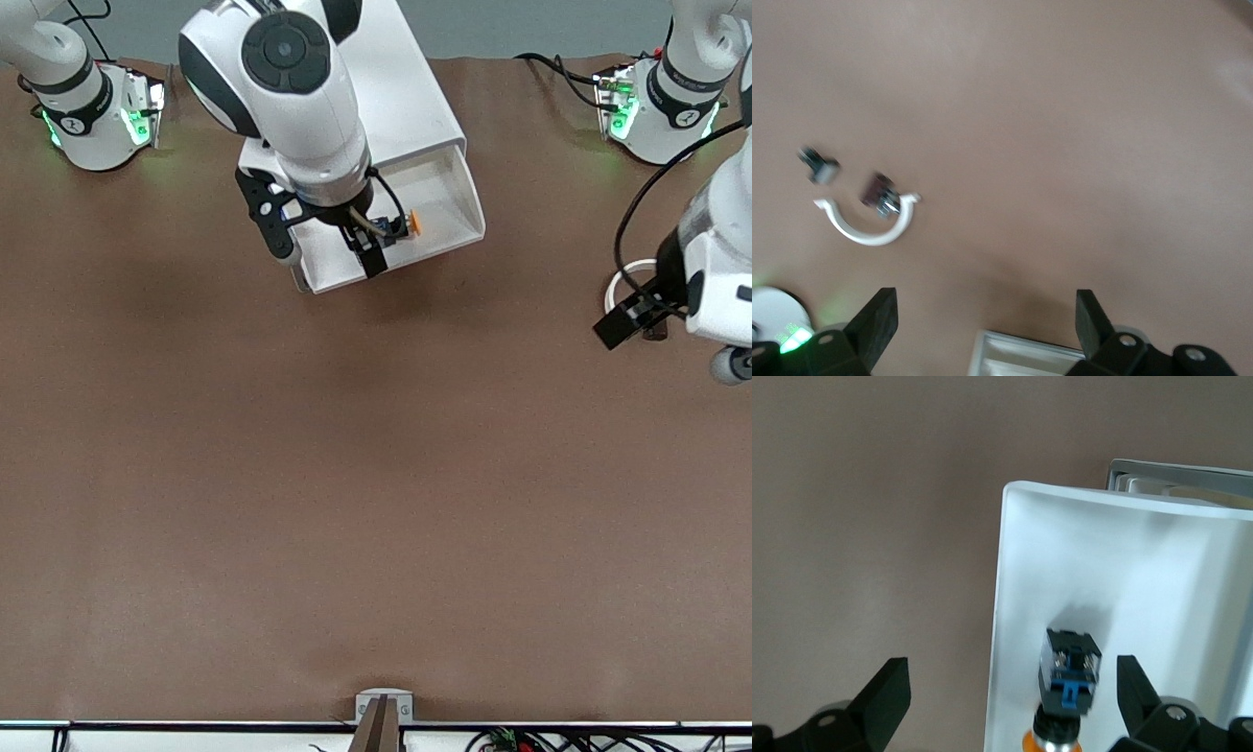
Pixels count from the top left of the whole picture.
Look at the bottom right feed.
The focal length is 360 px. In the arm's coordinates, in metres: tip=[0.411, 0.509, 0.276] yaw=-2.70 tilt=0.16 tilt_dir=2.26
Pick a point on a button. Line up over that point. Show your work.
Button: at (1068, 689)
Spot straight below the gripper: (1013, 607)
Gap right in the picture ≈ 0.030 m
Gap up in the picture ≈ -0.037 m
Picture right, in the arm's axes = (cos(yaw), sin(yaw)) = (cos(-2.70), sin(-2.70)) = (-0.904, -0.427)
Picture up, in the arm's axes = (-sin(yaw), cos(yaw)) = (0.427, -0.904)
Move = gap right · picture right + gap up · picture up = 0.030 · (-0.904, -0.427) + (-0.037) · (0.427, -0.904) = (-0.043, 0.021) m
New position = tip + move = (0.411, 0.509) + (-0.043, 0.021) = (0.368, 0.530) m
Distance to move = √((-0.043)² + 0.021²) = 0.048 m
Lined up before moving (within 0.02 m)? 0.048 ≥ 0.02, so no
